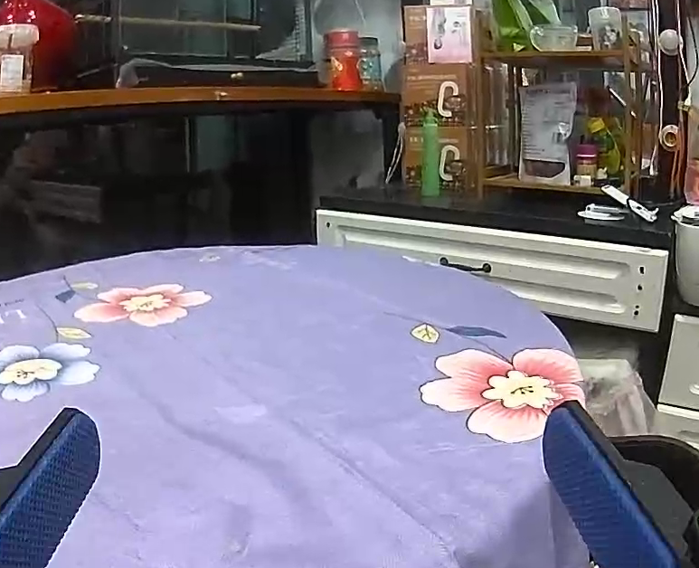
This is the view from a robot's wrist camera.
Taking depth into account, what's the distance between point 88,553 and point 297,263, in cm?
60.2

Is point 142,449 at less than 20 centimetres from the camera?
no

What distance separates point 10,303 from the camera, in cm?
63.4

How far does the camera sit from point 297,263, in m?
0.819

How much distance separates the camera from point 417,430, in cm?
38.3

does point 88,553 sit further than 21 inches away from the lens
no

